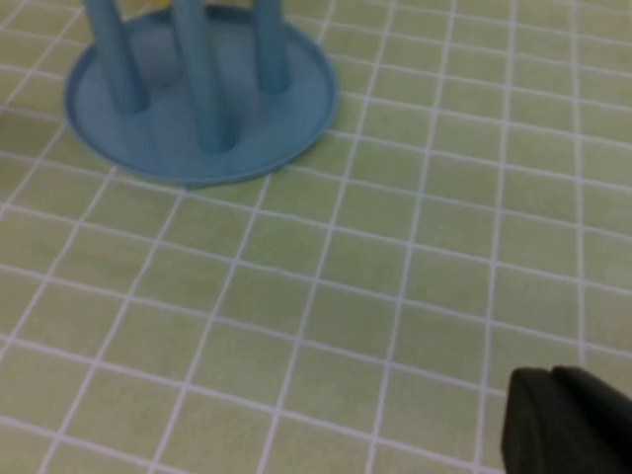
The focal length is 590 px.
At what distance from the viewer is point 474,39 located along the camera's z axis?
0.493 metres

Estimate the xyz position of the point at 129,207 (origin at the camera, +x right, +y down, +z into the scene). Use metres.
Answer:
(-0.111, -0.023, 0.373)

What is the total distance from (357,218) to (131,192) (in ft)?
0.474

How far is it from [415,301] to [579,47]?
289 mm

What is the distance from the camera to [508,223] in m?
0.382

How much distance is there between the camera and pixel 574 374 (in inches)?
4.30

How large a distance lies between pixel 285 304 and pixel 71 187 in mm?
159

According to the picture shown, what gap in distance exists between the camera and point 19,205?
0.368m

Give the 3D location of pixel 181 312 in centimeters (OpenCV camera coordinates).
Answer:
(-7.0, 3.8, 33.0)

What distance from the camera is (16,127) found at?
408 mm

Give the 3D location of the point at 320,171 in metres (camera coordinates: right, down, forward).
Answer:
(0.008, -0.050, 0.401)

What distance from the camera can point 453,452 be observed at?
0.295 m

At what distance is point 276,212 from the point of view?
1.240ft

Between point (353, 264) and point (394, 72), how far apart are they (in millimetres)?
185

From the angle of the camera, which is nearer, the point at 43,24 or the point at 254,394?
the point at 254,394

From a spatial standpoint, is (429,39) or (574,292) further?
(429,39)

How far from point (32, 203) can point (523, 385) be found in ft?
1.114

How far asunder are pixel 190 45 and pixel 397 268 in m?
0.174

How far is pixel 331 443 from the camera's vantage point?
29.4cm

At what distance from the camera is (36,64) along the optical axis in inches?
17.66

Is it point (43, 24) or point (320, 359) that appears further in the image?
point (43, 24)
